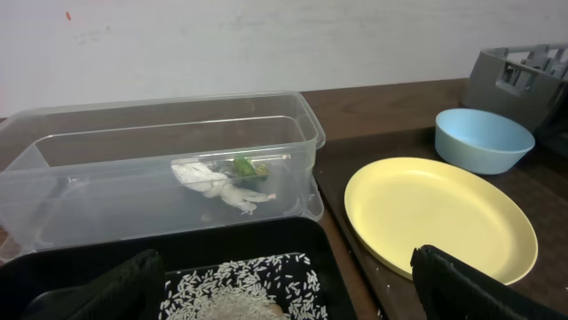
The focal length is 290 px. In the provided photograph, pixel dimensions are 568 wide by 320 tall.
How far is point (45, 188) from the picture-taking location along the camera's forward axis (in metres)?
0.233

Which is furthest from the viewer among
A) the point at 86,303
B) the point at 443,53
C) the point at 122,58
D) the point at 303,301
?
the point at 443,53

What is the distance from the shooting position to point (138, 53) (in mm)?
512

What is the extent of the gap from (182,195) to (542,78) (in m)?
0.528

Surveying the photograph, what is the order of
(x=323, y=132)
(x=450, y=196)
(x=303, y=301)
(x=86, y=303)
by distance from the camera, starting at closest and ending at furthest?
(x=86, y=303), (x=303, y=301), (x=323, y=132), (x=450, y=196)

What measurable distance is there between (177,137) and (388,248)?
27.7cm

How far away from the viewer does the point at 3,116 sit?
523 millimetres

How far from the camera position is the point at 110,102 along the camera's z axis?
0.545m

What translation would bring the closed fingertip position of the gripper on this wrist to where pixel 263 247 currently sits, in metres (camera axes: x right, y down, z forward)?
(-0.021, 0.049, 0.178)

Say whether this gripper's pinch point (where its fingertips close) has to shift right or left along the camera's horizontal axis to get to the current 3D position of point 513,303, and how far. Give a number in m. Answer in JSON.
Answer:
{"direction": "right", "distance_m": 0.047}

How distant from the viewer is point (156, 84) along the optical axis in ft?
1.796

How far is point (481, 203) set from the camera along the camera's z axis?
0.328 metres

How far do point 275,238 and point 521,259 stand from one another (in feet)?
0.742

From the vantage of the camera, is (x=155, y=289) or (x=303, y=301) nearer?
(x=155, y=289)

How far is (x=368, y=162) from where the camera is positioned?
0.406 meters

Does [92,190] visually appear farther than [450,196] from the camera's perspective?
No

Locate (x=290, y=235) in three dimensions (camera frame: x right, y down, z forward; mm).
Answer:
(4, 70, 272)

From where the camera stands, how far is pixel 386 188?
356 millimetres

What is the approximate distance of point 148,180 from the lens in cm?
25.1

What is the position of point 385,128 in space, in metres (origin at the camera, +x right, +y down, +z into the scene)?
(0.169, -0.054, 0.490)

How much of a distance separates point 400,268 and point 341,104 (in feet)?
1.234

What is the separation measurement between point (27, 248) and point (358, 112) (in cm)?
49.7

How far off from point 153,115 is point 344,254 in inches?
10.57

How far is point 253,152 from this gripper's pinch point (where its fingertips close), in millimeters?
164

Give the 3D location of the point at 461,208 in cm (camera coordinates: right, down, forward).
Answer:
(20.0, 5.5, 32.8)

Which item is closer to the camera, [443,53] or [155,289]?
[155,289]

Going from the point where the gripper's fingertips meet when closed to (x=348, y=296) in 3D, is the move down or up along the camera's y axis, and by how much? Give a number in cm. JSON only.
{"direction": "down", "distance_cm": 6.4}
